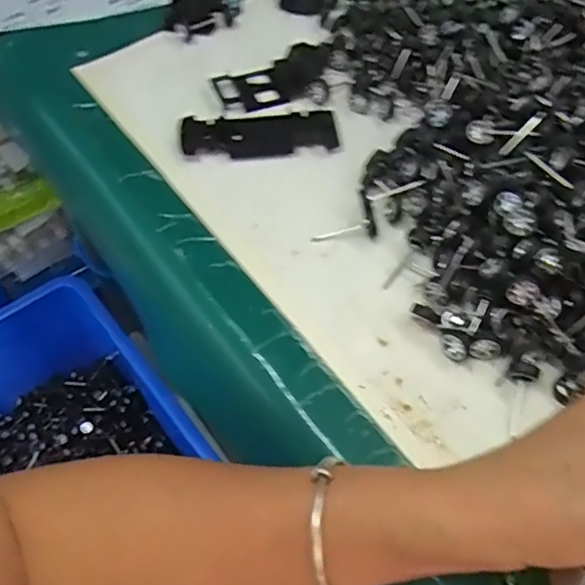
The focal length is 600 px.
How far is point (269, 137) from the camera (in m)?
0.471
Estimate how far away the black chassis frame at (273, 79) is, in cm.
51.3
